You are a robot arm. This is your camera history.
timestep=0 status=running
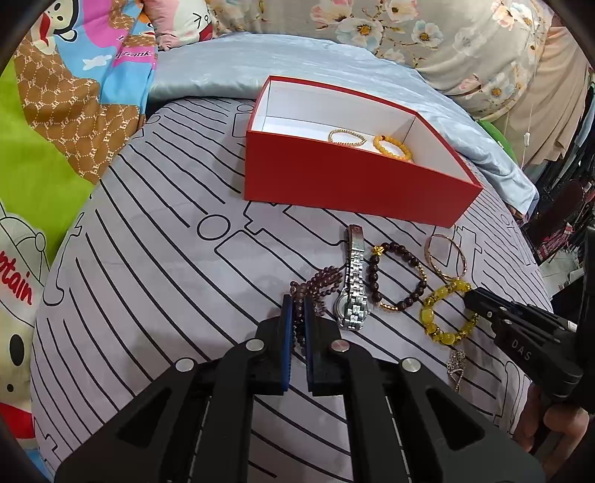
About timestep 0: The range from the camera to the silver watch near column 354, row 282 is 15.9 centimeters.
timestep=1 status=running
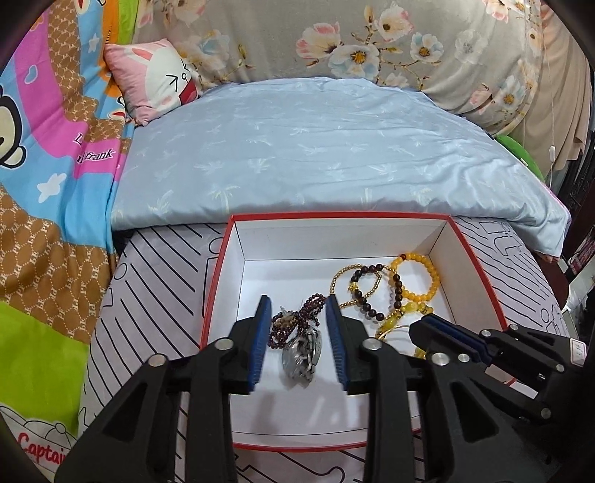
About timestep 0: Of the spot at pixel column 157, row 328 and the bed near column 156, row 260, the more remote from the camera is the bed near column 156, row 260.
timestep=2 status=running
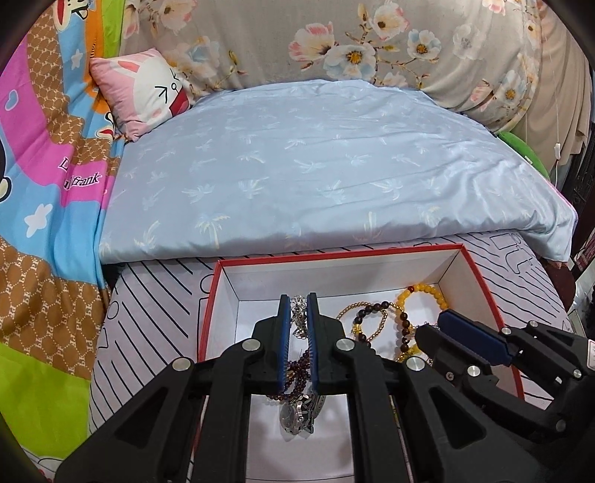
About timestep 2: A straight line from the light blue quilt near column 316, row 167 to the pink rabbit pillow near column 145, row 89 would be 63.4 centimeters long.
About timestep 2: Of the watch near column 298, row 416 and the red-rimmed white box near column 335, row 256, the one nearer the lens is the watch.
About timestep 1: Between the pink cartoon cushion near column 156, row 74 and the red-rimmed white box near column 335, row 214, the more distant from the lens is the pink cartoon cushion.
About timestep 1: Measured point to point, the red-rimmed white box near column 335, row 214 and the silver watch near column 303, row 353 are 12.5 centimeters apart.
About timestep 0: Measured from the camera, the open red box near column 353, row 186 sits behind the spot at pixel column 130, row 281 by 5.1 centimeters.
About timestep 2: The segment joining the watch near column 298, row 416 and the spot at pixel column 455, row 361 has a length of 11.6 centimeters.
